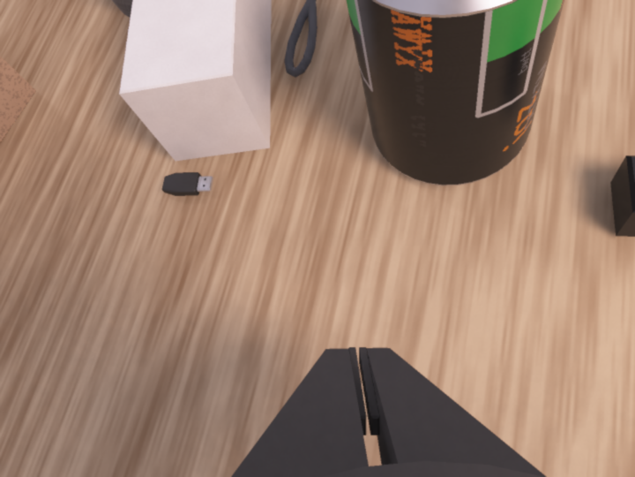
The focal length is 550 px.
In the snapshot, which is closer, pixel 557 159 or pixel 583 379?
pixel 583 379

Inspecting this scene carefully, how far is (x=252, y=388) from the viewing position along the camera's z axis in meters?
0.234

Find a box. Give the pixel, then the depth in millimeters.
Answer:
(200, 74), 232 millimeters

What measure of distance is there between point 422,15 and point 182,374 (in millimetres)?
175

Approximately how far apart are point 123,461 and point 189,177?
0.438 ft

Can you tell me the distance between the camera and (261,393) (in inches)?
9.14

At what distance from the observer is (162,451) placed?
0.758 ft

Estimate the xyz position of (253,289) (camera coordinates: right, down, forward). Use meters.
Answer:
(-0.029, 0.023, 0.252)

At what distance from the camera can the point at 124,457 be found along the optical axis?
0.233m

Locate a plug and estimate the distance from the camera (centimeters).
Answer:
(187, 184), 27.6 centimeters

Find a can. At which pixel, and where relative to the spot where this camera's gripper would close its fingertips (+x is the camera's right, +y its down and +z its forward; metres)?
(452, 80), offset (0.034, -0.085, 0.028)

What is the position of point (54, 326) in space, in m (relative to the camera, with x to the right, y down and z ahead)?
(-0.127, 0.042, 0.265)

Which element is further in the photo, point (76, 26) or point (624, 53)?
point (76, 26)

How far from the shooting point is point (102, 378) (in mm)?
249

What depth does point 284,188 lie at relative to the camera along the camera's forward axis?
269 millimetres

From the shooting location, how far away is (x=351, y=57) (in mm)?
293

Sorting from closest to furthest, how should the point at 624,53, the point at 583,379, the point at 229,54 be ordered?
1. the point at 583,379
2. the point at 229,54
3. the point at 624,53

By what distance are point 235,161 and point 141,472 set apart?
0.150 meters

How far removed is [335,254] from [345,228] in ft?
0.045

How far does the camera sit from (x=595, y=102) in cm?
25.4
